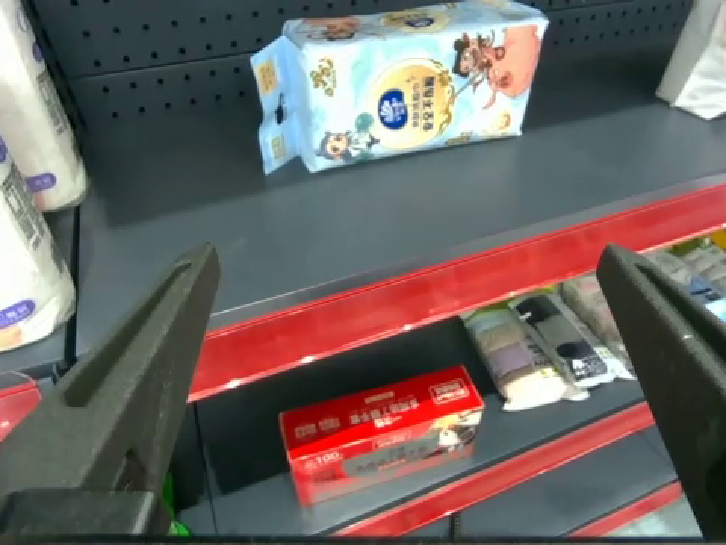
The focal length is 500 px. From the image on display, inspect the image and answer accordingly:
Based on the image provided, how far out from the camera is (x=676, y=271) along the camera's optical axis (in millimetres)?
846

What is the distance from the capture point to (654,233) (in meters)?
0.397

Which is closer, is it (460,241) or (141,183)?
(460,241)

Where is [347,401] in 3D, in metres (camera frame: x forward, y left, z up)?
(0.606, 0.019, -0.161)

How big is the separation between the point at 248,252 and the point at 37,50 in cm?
22.2

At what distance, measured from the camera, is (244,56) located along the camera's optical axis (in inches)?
20.12

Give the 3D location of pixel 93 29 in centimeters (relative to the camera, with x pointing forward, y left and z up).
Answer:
(46.0, 25.1, 22.6)

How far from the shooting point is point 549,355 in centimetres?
73.6

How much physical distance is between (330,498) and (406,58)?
53.3 cm

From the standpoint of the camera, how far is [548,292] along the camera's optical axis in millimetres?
827

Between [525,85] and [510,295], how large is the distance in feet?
0.646

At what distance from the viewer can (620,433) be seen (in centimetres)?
73.7

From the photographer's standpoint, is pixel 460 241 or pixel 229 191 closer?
pixel 460 241

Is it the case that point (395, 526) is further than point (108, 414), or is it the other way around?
point (395, 526)

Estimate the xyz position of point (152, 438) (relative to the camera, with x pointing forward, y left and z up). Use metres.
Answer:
(0.089, 0.038, -0.030)

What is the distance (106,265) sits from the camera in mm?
353

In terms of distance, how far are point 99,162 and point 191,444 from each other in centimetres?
44.0

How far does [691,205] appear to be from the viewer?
0.404 m

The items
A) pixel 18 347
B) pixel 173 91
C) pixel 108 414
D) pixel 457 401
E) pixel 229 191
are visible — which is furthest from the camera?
pixel 457 401

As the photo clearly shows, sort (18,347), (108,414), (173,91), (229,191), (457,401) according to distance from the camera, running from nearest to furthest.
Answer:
(108,414), (18,347), (229,191), (173,91), (457,401)

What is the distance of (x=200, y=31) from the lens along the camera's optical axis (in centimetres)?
48.9

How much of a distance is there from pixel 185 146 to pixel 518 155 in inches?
12.43

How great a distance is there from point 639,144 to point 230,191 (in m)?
0.379
